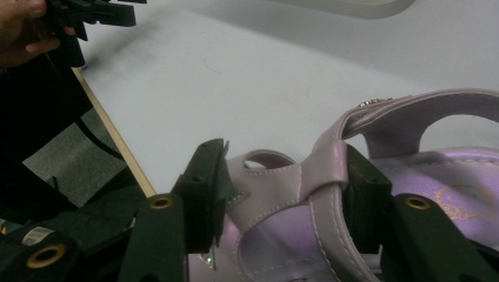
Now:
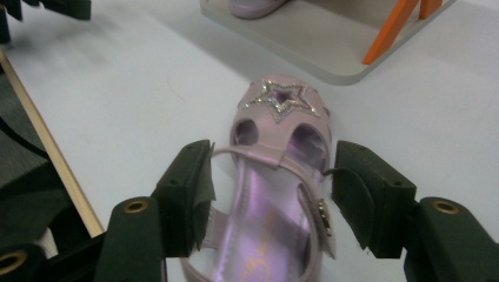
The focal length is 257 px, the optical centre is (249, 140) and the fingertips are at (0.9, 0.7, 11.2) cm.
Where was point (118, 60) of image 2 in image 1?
[162, 54]
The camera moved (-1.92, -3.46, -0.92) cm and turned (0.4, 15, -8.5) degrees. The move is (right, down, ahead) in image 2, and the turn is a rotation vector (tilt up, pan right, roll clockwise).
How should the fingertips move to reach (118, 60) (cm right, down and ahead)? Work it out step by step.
In image 1: (162, 54)
Lens distortion: small
With the camera's turn undone = (162, 54) rotated by (-0.4, -15, 8.5) degrees = (95, 26)
Disparity in y = 26 - 60 = -34 px
Pixels from centre = 26 - 140 = -114 px
Depth = (focal length · move down - pixels from centre · move ahead) / disparity = (257 · (-3.46) - (-114) · (-0.92)) / (-34) = (-889.22 - 104.88) / (-34) = -994.1 / (-34) = 29.2 cm
Right of the camera ≈ -15.0 cm
Down from the camera ≈ -9.2 cm
From the fingertips = (right, down, depth) - fingertips = (-15.0, -9.2, 29.2) - (0.9, 0.7, 11.2) = (-15.9, -9.9, 18.0) cm
Between the fingers? no
